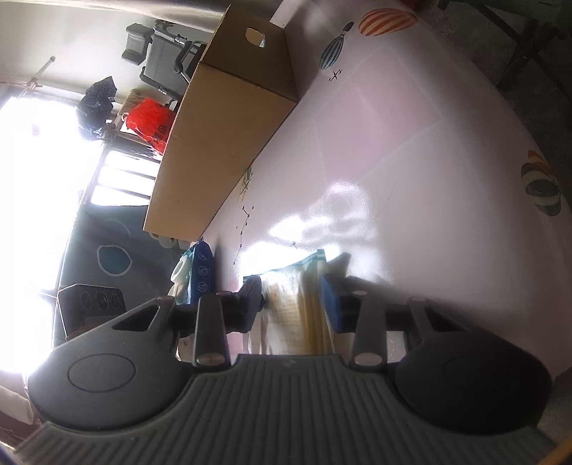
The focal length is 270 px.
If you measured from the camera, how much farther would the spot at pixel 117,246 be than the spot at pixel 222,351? Subtracting the depth of the spot at pixel 222,351 from that of the spot at pixel 117,246 gives 135.7 cm.
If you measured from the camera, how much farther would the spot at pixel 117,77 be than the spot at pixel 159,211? Subtracting the depth of the spot at pixel 159,211 from that of the spot at pixel 117,77 gives 146.0 cm.
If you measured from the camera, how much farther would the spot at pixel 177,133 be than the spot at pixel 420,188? Subtracting the depth of the spot at pixel 420,188 from that of the spot at pixel 177,133 gives 16.9 cm.
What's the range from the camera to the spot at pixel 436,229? The spot at pixel 436,229 lies at roughly 11.6 cm from the camera.
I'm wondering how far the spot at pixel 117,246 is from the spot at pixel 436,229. The straight-line distance between the spot at pixel 436,229 and the spot at pixel 117,246 is 174.3 cm.
